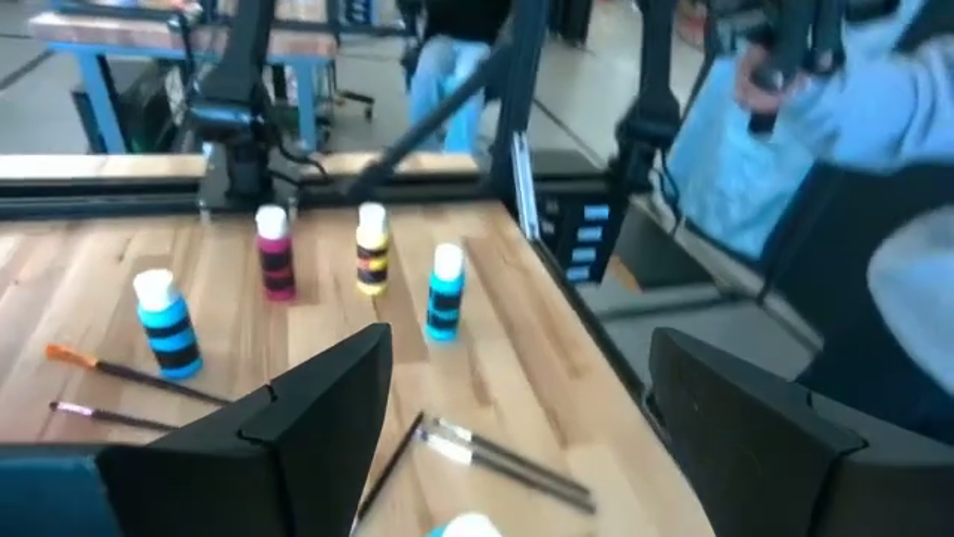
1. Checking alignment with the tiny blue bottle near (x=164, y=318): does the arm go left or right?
left
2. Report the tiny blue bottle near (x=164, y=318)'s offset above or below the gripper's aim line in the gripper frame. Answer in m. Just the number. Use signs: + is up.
-0.111
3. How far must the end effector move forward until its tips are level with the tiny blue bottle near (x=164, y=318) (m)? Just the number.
0.253
